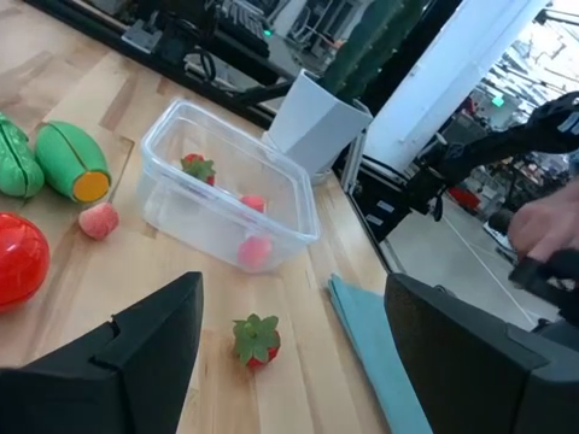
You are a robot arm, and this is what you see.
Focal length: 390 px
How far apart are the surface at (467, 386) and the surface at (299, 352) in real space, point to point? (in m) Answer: Roughly 0.271 metres.
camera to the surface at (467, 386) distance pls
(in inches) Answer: Roughly 2.9 inches.
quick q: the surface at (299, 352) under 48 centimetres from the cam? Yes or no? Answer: Yes
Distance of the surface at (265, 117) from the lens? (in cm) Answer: It's roughly 77.0 centimetres from the lens.
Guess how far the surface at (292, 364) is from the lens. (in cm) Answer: Close to 31.5 centimetres.
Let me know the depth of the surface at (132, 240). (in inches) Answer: About 12.3 inches from the camera.
